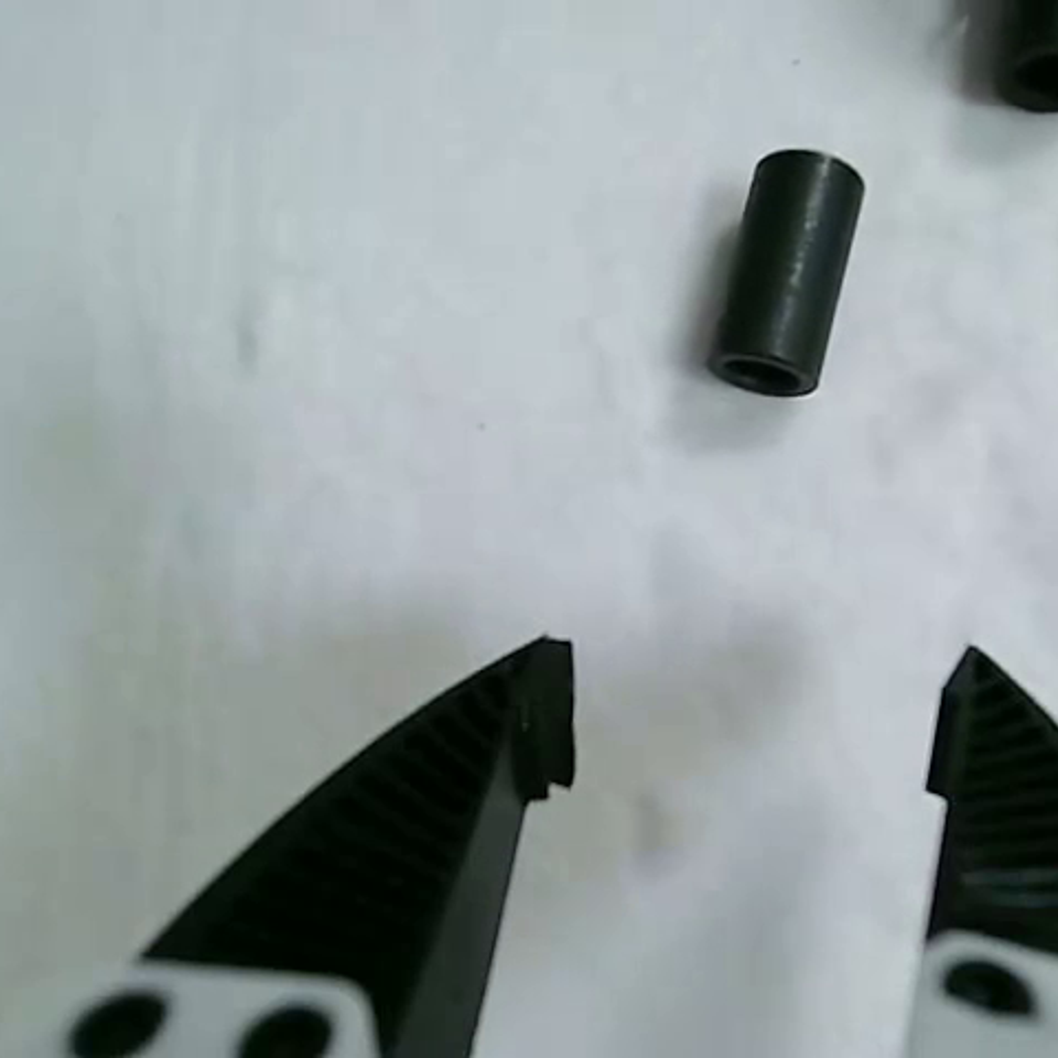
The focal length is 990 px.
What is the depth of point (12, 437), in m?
0.18
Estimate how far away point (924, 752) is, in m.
0.15
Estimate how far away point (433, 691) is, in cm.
15.7
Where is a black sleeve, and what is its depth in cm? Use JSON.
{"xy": [787, 270], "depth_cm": 15.5}
